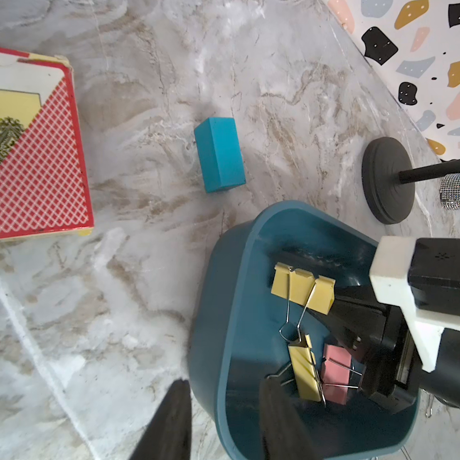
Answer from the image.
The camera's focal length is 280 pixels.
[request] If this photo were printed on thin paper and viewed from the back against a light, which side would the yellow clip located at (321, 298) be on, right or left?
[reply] left
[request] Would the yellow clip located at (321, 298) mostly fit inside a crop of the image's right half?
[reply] yes
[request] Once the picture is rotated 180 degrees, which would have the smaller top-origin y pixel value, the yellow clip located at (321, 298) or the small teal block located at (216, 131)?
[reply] the yellow clip
